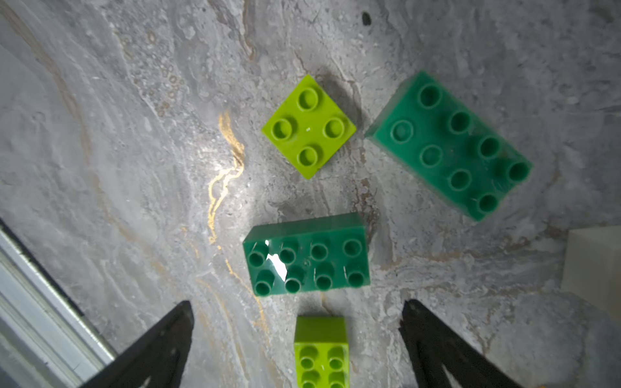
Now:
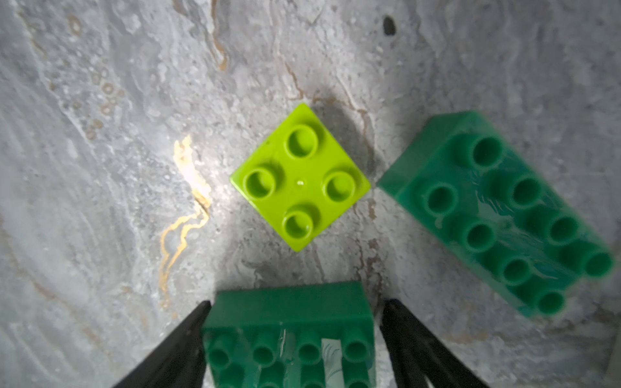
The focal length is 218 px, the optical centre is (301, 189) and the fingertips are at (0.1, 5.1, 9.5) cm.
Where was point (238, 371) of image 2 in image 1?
[269, 273]
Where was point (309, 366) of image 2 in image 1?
[319, 263]
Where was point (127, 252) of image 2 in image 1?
[185, 199]
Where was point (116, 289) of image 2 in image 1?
[177, 229]
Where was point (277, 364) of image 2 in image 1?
[296, 266]
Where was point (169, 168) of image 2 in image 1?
[215, 134]
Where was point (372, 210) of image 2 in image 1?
[363, 156]
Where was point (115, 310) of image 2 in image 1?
[176, 246]
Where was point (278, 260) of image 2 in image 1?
[294, 199]
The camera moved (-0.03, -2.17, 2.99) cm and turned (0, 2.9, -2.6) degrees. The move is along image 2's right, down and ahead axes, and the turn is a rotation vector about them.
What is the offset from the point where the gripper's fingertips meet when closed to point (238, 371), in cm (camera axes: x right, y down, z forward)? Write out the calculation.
Same point in image 1: (269, 273)
Lens distortion: small
With the camera's turn undone = (269, 273) rotated by (0, -2.9, 2.6) degrees = (254, 272)
Disparity in y = 272 - 371 = -99 px
Pixels from centre = 272 - 189 = 83 px
Depth = (focal length * move down - pixels from centre * move ahead) / disparity = (218 * (-2.17) - 83 * 2.99) / (-99) = (-473.06 - 248.17) / (-99) = -721.23 / (-99) = 7.3 cm
Right of the camera ≈ -2.1 cm
Down from the camera ≈ 5.7 cm
Offset = (right, down, depth) - fingertips = (-2.1, 5.7, 7.3) - (0.1, 5.1, 9.5) = (-2.2, 0.6, -2.2) cm
If I closed now, would that point be between the fingertips? maybe
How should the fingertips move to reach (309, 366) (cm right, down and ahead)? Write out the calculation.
Same point in image 1: (319, 263)
Lens distortion: small
With the camera's turn undone = (319, 263) rotated by (0, -2.9, 2.6) degrees = (305, 263)
Disparity in y = 263 - 366 = -103 px
Pixels from centre = 263 - 189 = 74 px
Depth = (focal length * move down - pixels from centre * move ahead) / disparity = (218 * (-2.17) - 74 * 2.99) / (-103) = (-473.06 - 221.26) / (-103) = -694.32 / (-103) = 6.7 cm
Right of the camera ≈ 0.3 cm
Down from the camera ≈ 5.1 cm
Offset = (right, down, depth) - fingertips = (0.3, 5.1, 6.7) - (0.1, 5.1, 9.5) = (0.2, 0.0, -2.8) cm
If I closed now, would that point be between the fingertips? maybe
